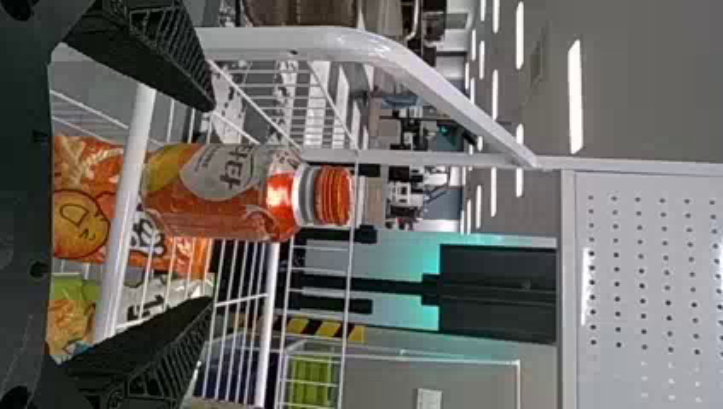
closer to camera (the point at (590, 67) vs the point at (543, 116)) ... The point at (590, 67).
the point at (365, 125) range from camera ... 6.3 m.
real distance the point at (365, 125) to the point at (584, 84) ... 3.4 m.
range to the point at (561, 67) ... 4.5 m.
